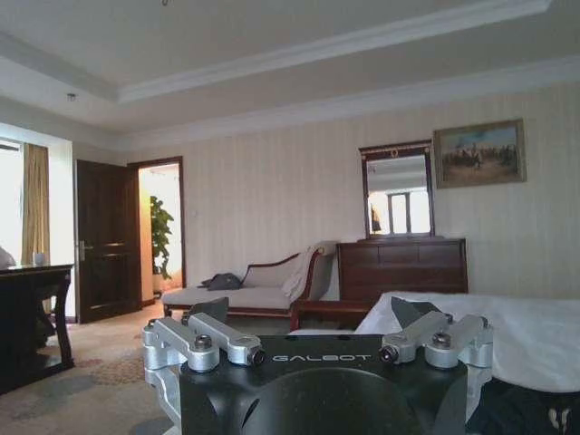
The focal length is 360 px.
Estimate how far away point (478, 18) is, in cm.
266.0
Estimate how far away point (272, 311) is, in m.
3.454
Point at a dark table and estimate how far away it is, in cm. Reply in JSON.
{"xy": [27, 308], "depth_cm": 263.8}
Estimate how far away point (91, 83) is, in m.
3.496
